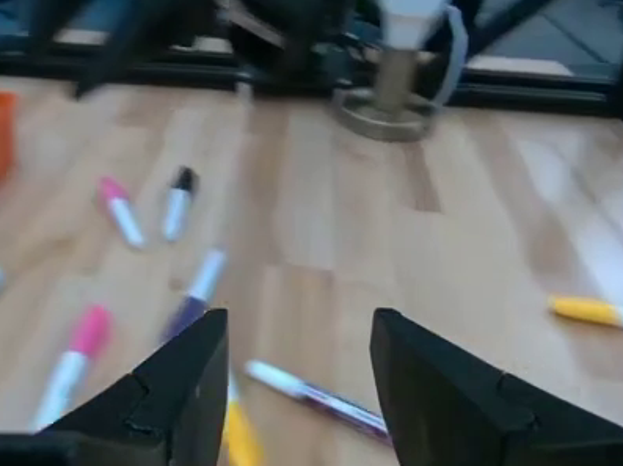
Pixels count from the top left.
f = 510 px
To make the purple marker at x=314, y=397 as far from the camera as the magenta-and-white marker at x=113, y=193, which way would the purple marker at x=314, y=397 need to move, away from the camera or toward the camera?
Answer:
away from the camera
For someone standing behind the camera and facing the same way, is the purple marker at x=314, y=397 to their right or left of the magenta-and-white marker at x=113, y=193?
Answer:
right
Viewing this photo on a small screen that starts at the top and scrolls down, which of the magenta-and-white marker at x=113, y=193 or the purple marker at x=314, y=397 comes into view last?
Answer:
the purple marker
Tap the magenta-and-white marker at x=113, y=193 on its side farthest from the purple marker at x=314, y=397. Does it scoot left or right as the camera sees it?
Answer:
right
